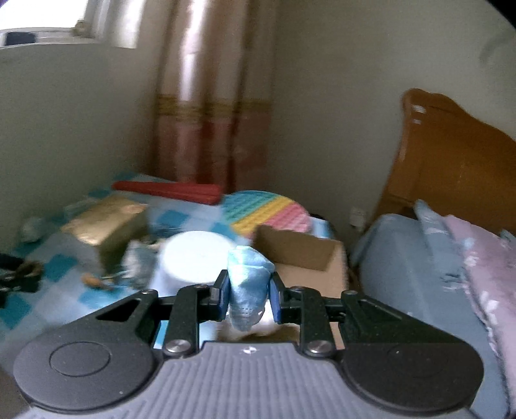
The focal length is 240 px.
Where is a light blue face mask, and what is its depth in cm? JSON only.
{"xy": [250, 269], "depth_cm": 13.5}
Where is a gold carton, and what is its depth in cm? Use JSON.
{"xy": [99, 234], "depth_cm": 28.9}
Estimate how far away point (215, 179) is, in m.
0.756
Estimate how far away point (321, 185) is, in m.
1.170
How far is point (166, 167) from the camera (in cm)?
73.0
